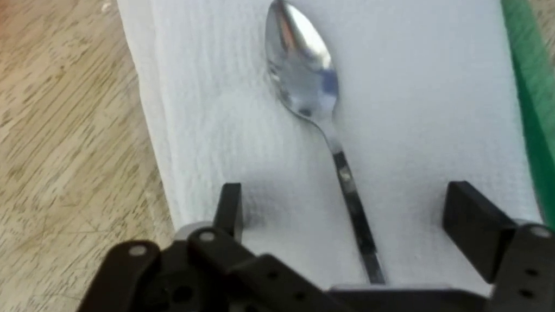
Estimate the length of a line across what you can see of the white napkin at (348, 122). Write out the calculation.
True size: about 15.6 cm
Opposite edges: (147, 122), (520, 122)
Size in pixels = 520 - 147 = 373 px
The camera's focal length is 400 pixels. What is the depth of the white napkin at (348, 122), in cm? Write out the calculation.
Depth = focal length * true size / size in pixels = 400 * 15.6 / 373 = 16.7 cm
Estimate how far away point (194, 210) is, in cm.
16.1
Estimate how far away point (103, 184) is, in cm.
17.1
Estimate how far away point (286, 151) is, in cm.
16.3
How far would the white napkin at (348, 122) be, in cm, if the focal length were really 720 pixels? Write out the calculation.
Depth = focal length * true size / size in pixels = 720 * 15.6 / 373 = 30.1 cm
